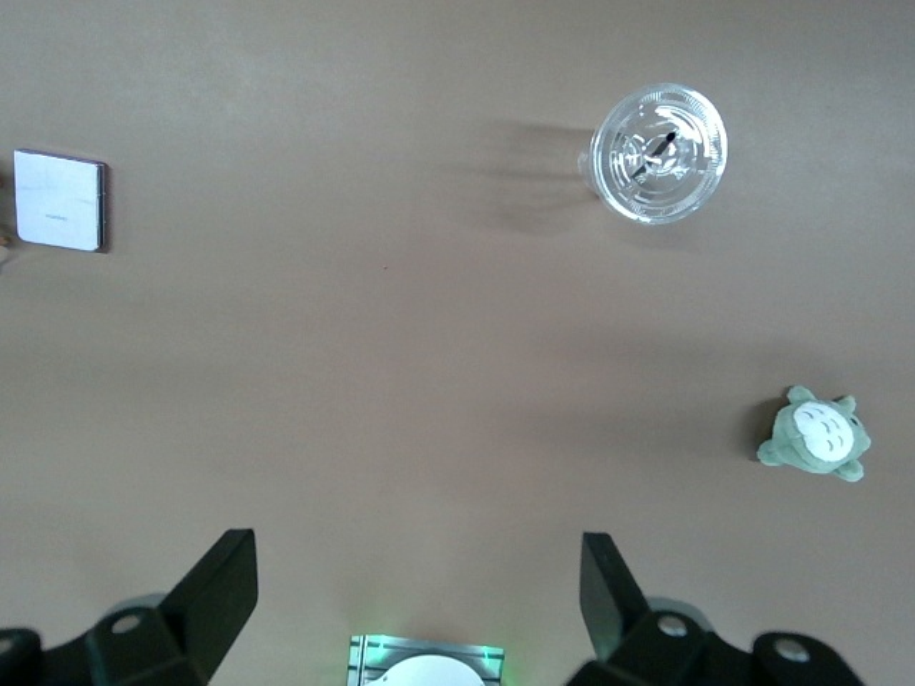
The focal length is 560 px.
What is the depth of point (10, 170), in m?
0.529
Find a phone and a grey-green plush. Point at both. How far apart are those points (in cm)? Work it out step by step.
Phone: pixel (60, 199), depth ≈ 52.2 cm
Grey-green plush: pixel (812, 433), depth ≈ 55.9 cm
Difference in the image plane ≈ 77.4 cm
Depth difference = 55.9 − 52.2 = 3.7 cm
Distance = √(difference in the image plane² + depth difference²) = √(77.4² + 3.7²) = 77.5 cm
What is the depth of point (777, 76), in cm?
52.0
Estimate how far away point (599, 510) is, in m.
0.649
